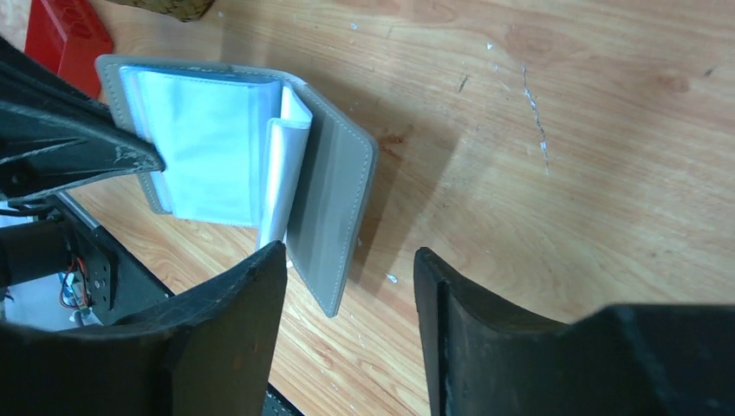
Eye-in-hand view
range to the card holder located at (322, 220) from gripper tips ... 3.1 cm.
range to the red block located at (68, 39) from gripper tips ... 29.7 cm.
